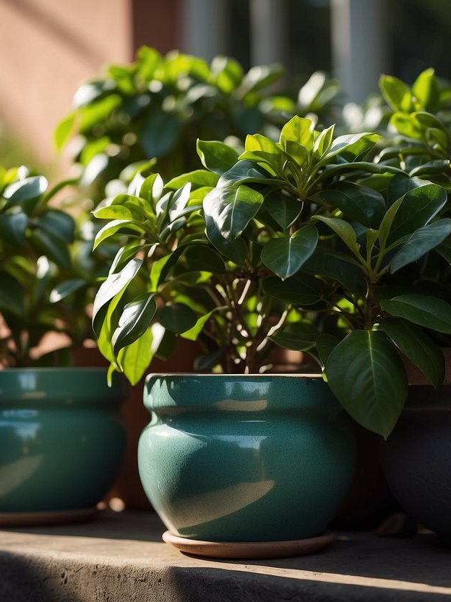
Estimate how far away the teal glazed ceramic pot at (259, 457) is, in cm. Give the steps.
Edges: (137, 455), (356, 455)
Physical span ≈ 31.9 cm
Span in pixels = 356 - 137 = 219 px
Focal length ≈ 880 px
Distance from the camera = focal length * physical span / span in pixels = 880 * 31.9 / 219 = 128.2 cm
